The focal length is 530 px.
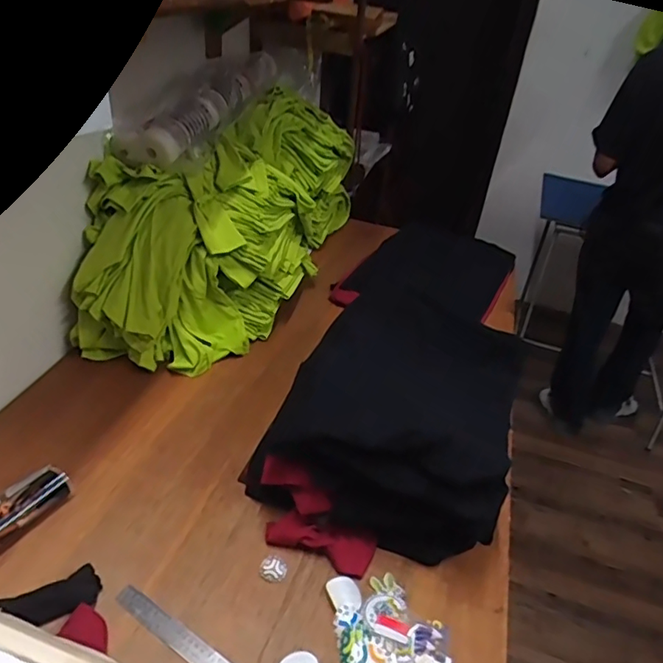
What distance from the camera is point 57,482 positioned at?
2.631ft

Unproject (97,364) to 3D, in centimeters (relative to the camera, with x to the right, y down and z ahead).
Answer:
(-47.5, 6.7, 108.5)

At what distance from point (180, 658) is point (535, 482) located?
1601 mm

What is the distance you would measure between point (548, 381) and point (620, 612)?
1007 millimetres

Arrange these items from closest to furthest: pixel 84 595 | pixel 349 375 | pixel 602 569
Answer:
pixel 84 595 → pixel 349 375 → pixel 602 569

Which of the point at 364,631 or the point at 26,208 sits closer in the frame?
the point at 364,631

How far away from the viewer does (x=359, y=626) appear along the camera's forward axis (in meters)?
0.711

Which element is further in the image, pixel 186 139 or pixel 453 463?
pixel 186 139

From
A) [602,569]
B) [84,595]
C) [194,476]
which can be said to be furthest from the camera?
[602,569]

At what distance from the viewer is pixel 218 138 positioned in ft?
3.679

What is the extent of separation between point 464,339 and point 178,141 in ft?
2.305

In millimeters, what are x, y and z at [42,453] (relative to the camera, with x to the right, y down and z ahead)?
(-469, 198, 868)

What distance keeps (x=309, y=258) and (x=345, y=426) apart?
27.95 inches

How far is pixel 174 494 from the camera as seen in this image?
850 mm

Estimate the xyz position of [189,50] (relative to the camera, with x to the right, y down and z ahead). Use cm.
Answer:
(-34.5, -68.5, 130.3)

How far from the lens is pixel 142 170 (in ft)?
3.467

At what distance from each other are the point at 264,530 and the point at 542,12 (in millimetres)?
2185

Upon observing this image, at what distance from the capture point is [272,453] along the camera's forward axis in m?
0.758

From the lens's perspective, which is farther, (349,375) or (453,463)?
(349,375)

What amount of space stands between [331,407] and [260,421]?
331mm

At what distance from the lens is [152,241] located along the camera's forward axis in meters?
1.004

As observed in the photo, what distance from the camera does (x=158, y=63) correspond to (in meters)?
1.266

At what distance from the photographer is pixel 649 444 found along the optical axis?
2.206 metres
